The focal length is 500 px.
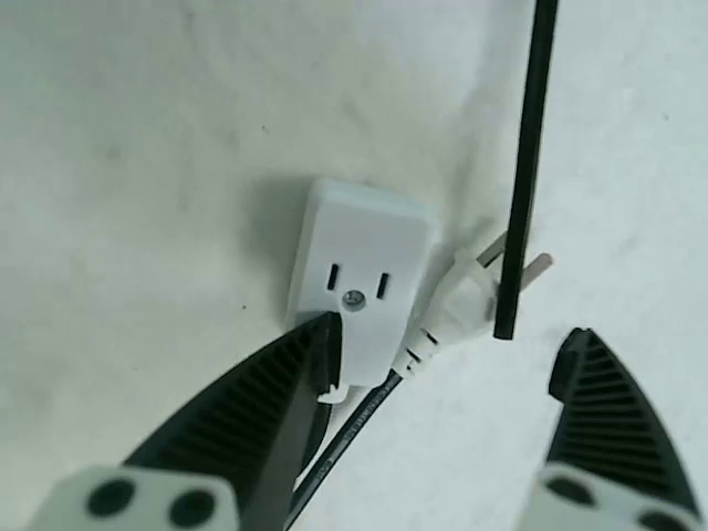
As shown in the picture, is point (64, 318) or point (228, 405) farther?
point (64, 318)

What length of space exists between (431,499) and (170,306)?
0.108 metres

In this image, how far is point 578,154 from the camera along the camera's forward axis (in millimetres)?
141

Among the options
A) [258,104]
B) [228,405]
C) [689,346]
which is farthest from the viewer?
[689,346]

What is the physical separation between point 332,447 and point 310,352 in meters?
0.052

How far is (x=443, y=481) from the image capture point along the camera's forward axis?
169 millimetres

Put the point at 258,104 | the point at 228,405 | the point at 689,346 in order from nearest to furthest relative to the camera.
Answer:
the point at 228,405 < the point at 258,104 < the point at 689,346

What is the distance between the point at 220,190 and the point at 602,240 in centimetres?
11.1

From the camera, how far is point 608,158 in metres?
0.143

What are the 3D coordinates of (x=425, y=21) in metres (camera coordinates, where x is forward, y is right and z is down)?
(0.124, 0.019, -0.058)

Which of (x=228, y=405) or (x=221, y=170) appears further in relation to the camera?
(x=221, y=170)

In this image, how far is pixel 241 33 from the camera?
0.393 feet

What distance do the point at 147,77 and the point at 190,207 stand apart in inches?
1.26

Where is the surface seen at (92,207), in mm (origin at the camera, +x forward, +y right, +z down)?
(126, -64, -13)

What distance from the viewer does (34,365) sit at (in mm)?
136

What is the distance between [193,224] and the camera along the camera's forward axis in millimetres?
131

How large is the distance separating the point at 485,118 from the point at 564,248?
4.7 centimetres

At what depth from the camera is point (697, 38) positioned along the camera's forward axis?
5.35 inches

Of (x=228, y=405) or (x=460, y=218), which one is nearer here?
(x=228, y=405)

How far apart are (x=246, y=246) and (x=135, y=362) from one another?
1.79 inches

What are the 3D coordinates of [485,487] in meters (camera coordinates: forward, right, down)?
(0.172, 0.047, 0.078)

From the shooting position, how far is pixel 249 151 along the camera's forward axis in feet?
0.420

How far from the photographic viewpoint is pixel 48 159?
0.399 ft
